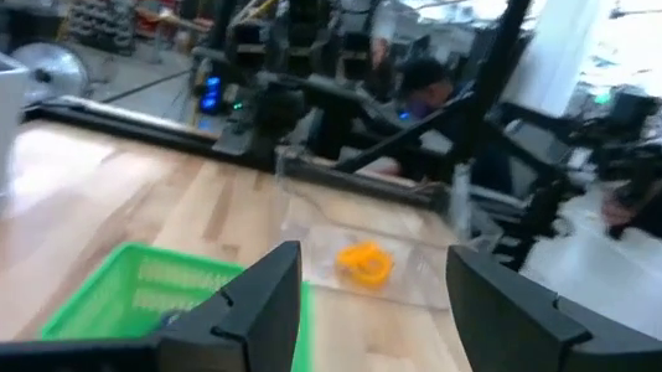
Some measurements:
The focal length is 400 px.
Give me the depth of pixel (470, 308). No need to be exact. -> 9 centimeters
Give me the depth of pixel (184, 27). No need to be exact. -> 348 centimeters
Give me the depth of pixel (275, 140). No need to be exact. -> 70 centimeters
